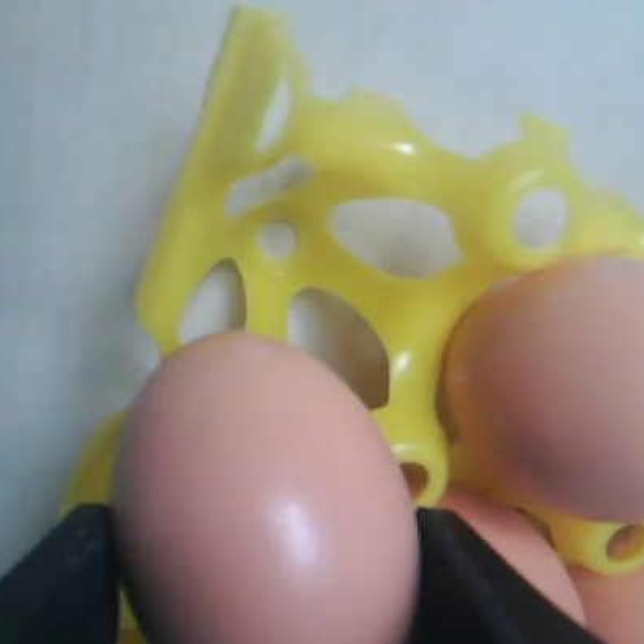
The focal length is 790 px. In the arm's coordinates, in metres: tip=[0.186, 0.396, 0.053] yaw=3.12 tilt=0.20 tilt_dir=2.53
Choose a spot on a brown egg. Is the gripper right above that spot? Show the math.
Brown egg: at (265, 522)
Where the gripper would land: (268, 562)
Error right in the image ≈ -0.004 m
Error up in the image ≈ 0.021 m
Image right, in the arm's axes = (cos(yaw), sin(yaw)) = (cos(3.12), sin(3.12)) = (-1.000, 0.022)
Image up, in the arm's axes = (-sin(yaw), cos(yaw)) = (-0.022, -1.000)
Move = error right × image right + error up × image up = -0.004 × (-1.000, 0.022) + 0.021 × (-0.022, -1.000) = (0.004, -0.021) m
New position = tip + move = (0.186, 0.396) + (0.004, -0.021) = (0.190, 0.375) m
Distance to move = √(0.004² + (-0.021)²) = 0.021 m
Lined up (within 0.02 m)? 0.021 ≥ 0.02, so no
